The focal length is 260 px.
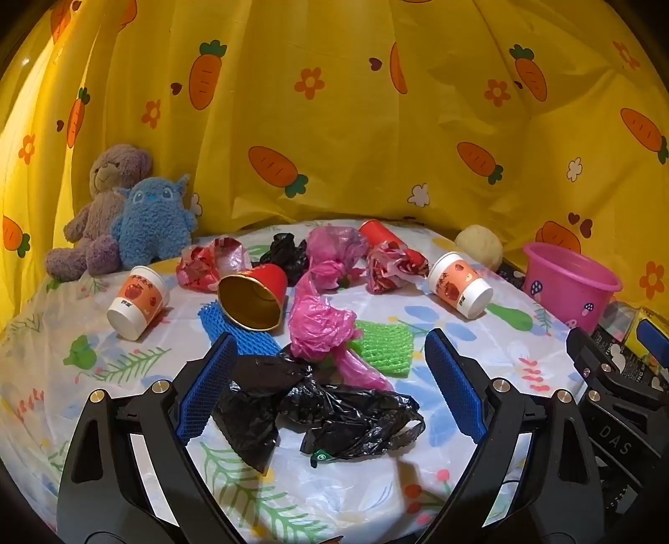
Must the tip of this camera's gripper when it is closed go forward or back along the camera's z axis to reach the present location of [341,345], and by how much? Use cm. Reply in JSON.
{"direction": "forward", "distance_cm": 7.2}

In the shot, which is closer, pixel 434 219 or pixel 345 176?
pixel 345 176

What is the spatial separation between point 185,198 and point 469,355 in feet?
2.07

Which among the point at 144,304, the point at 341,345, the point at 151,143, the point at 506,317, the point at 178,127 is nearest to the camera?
the point at 341,345

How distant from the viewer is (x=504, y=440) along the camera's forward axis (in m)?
0.04

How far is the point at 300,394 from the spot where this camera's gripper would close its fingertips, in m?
0.07

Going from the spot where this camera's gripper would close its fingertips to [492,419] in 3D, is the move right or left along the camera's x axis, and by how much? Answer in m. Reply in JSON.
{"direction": "right", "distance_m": 0.048}

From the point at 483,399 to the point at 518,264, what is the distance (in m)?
0.79

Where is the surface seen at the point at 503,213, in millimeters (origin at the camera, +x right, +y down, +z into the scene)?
(540, -165, 652)

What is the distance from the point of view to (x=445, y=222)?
640 millimetres

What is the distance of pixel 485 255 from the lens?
54.4 centimetres

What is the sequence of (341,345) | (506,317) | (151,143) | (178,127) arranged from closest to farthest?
(341,345) → (506,317) → (178,127) → (151,143)

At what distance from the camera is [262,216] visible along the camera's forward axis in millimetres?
582

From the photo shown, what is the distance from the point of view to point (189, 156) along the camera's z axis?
1.630ft

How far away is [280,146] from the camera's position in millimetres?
558

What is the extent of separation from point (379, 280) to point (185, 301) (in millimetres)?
293

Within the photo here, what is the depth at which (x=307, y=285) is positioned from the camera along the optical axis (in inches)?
8.31

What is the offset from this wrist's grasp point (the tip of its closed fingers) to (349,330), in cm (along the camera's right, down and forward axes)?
(1.5, 1.6, 6.7)

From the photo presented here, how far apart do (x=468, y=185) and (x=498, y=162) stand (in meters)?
0.13

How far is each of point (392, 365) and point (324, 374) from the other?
7.0 cm

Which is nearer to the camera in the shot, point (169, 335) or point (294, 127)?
point (169, 335)

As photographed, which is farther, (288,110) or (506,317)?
(288,110)

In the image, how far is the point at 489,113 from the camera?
517 millimetres

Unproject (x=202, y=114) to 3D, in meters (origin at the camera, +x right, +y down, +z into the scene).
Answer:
(-0.300, -0.356, 0.461)

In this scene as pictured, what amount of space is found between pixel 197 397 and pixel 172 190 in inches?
21.46

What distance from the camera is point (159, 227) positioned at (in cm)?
42.5

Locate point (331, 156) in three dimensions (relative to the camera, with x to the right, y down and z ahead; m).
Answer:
(0.002, -0.253, 0.547)
